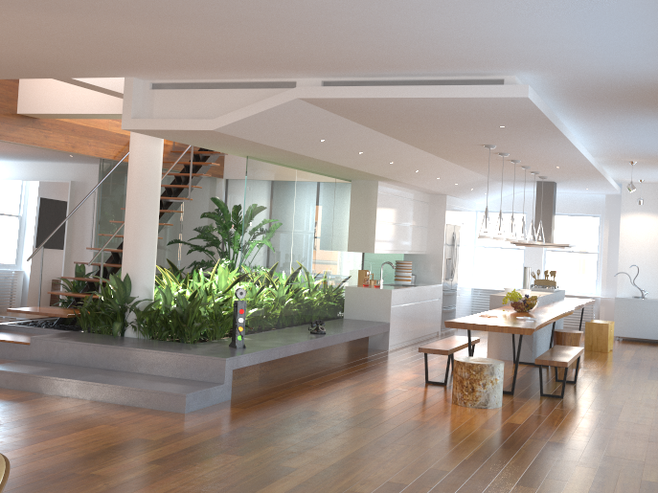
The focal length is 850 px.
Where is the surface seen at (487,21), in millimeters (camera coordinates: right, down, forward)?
(886, -1255, 4655)

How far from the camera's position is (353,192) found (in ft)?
38.1

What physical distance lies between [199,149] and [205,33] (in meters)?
6.40

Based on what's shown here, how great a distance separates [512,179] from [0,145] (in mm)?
7257

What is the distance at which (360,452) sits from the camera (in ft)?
19.2

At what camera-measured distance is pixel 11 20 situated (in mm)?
5449

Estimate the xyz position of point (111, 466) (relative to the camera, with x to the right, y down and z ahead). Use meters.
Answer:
(-1.30, 1.33, 5.26)

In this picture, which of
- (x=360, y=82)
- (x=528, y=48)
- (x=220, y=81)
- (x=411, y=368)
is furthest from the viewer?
(x=411, y=368)

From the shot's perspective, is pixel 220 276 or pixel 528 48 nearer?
pixel 528 48

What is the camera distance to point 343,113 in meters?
7.25

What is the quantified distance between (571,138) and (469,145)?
1212 mm

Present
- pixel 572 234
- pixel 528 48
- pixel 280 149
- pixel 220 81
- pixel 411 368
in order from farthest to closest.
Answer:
pixel 572 234 → pixel 411 368 → pixel 280 149 → pixel 220 81 → pixel 528 48

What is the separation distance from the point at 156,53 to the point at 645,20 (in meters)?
3.40

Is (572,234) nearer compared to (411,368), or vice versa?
(411,368)

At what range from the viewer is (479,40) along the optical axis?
16.7 feet

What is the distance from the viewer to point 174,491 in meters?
4.81

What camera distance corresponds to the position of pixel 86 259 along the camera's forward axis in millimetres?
12733

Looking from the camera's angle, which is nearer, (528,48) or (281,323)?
(528,48)

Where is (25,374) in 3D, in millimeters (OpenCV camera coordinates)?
(-2584, 1092, 7471)

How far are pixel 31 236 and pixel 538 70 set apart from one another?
9334 millimetres

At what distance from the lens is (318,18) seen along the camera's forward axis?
4857mm

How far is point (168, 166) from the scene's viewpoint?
38.4ft

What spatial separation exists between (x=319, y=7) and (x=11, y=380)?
15.3 ft
